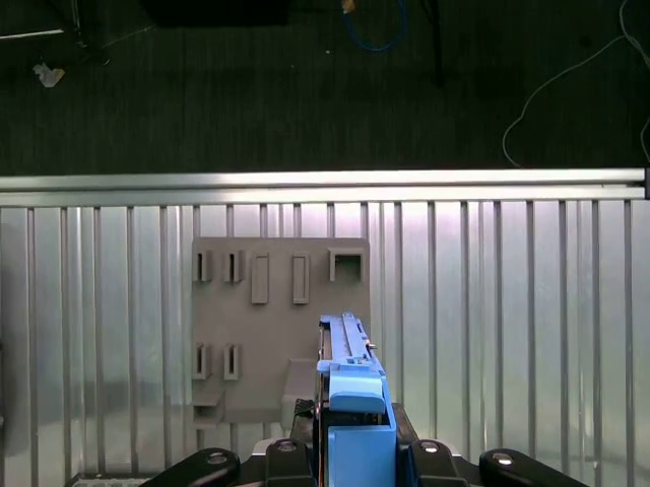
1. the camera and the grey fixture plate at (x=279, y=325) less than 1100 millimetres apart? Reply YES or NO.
YES.
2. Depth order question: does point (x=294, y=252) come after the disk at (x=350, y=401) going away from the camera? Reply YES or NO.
YES.
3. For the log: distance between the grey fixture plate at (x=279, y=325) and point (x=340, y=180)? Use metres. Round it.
Approximately 0.18 metres.
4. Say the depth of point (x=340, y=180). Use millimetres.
I'd estimate 476 millimetres.
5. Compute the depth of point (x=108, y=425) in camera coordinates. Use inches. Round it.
Maybe 19 inches.
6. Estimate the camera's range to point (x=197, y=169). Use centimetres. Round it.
About 130 centimetres.
